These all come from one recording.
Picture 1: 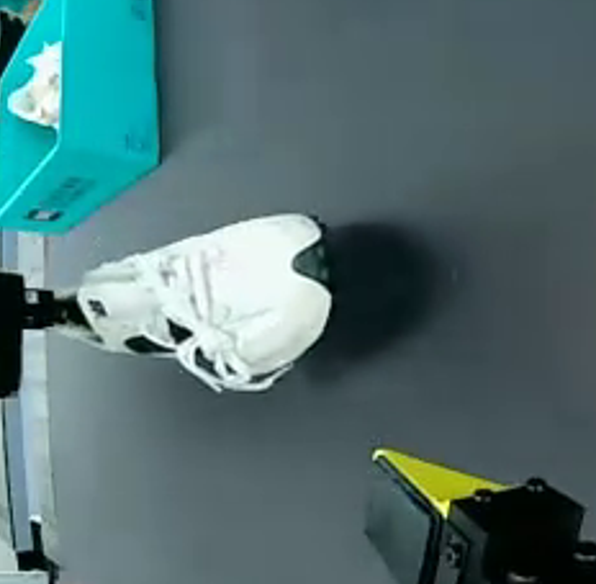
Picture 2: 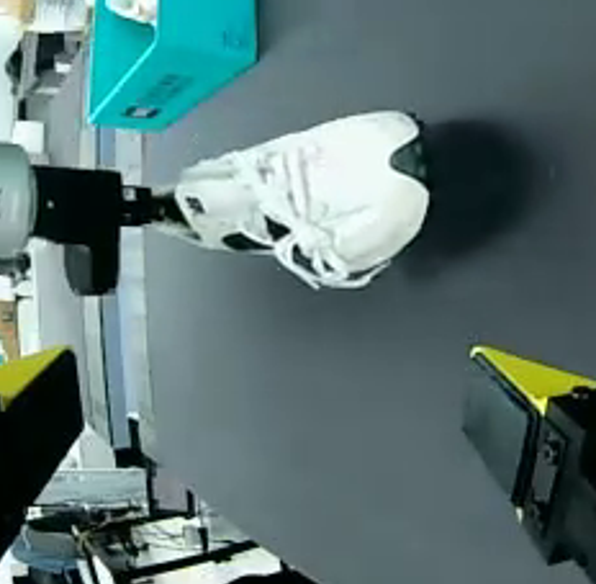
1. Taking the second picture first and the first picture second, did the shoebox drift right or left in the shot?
Left
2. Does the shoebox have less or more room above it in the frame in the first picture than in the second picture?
More
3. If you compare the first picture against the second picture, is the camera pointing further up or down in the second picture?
Down
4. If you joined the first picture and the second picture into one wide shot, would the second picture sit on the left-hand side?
Yes
